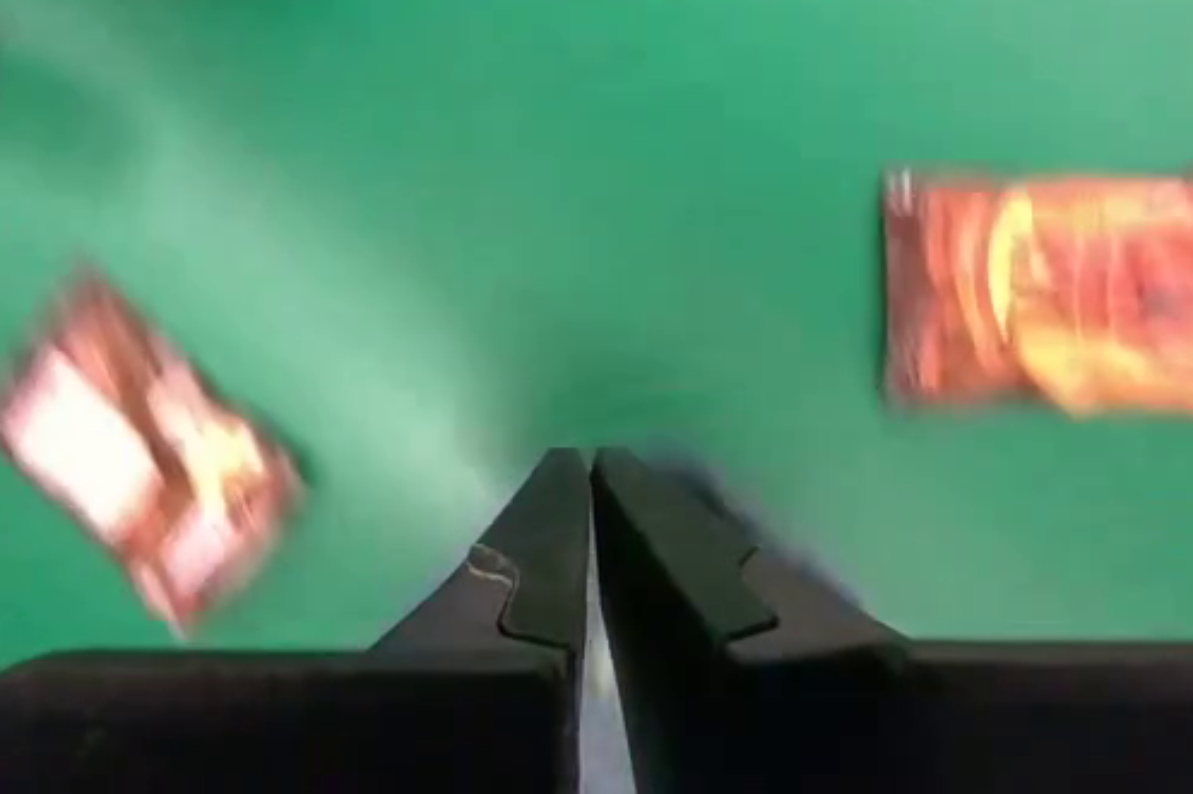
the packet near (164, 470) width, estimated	2.7 in.
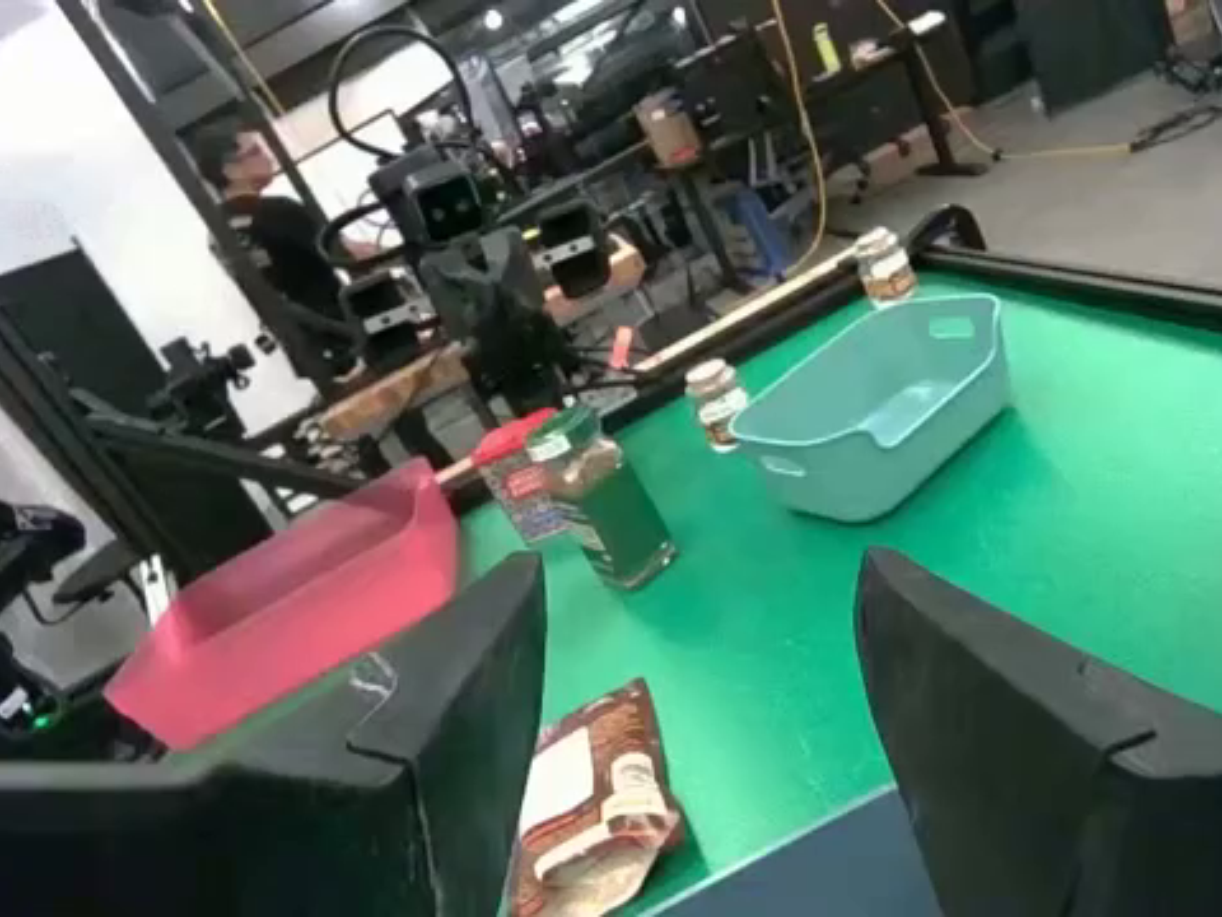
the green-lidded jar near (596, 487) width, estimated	1.9 in.
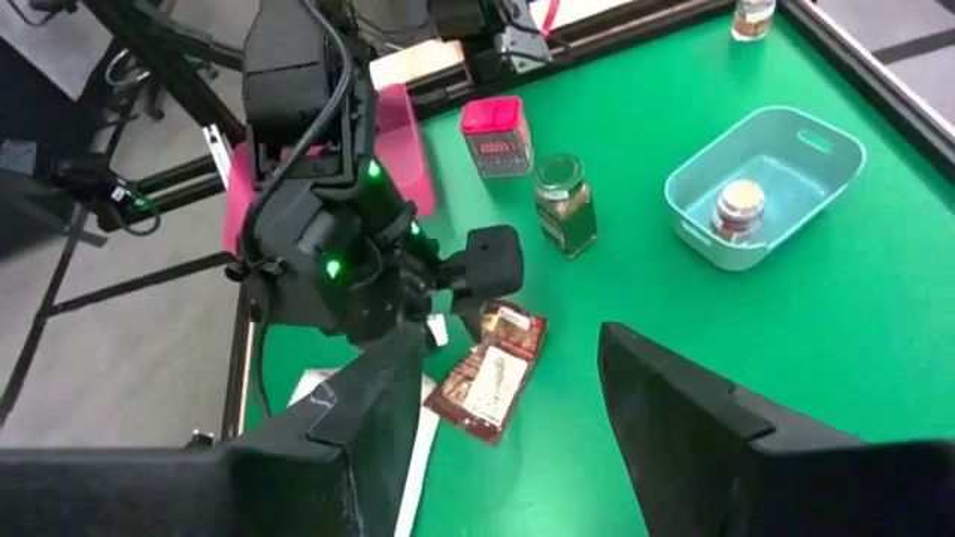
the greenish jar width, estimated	2.0 in.
